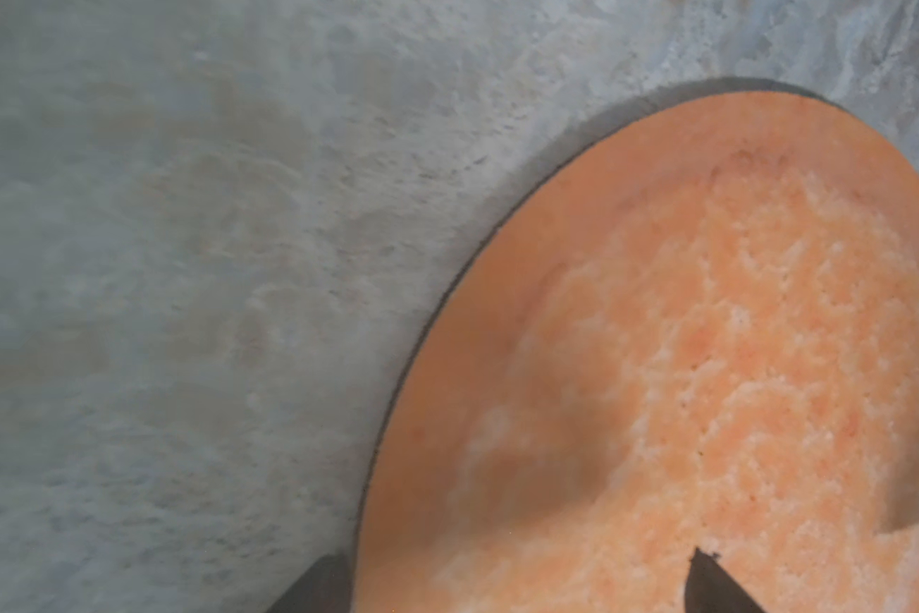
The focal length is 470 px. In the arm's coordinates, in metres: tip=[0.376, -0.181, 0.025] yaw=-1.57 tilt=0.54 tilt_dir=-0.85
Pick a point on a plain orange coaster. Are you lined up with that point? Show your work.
Plain orange coaster: at (695, 363)
Where the gripper would land: (503, 527)
Offset right in the picture ≈ 0.051 m
Offset up in the picture ≈ 0.030 m
Picture right, in the arm's axes = (cos(yaw), sin(yaw)) = (cos(-1.57), sin(-1.57)) = (0.001, -1.000)
Picture up, in the arm's axes = (-sin(yaw), cos(yaw)) = (1.000, 0.001)
Move = offset right × picture right + offset up × picture up = 0.051 × (0.001, -1.000) + 0.030 × (1.000, 0.001) = (0.030, -0.051) m
Goal = tip + move = (0.376, -0.181) + (0.030, -0.051) = (0.406, -0.232) m
Distance to move = √(0.030² + (-0.051)²) = 0.059 m
Lined up (within 0.02 m)? 0.059 ≥ 0.02, so no
